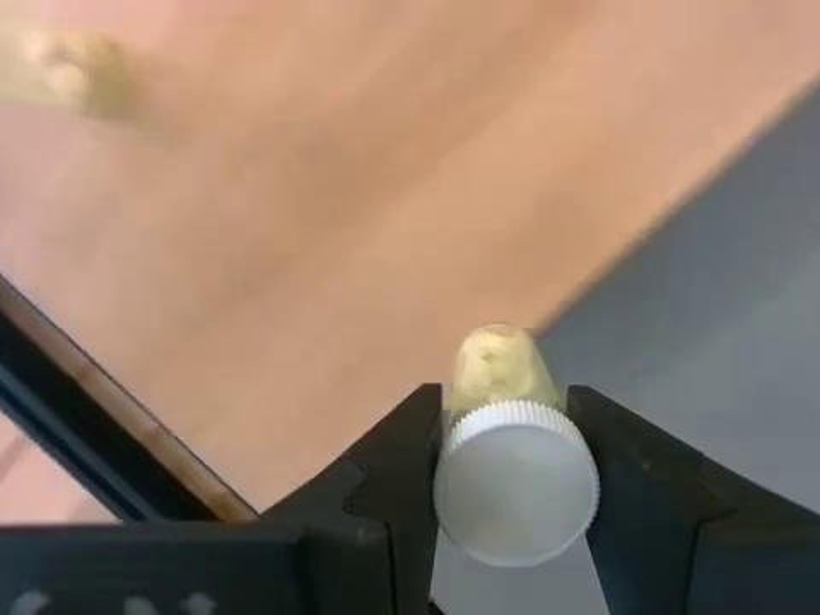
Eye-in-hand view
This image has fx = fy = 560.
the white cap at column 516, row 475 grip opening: 2.5 cm.
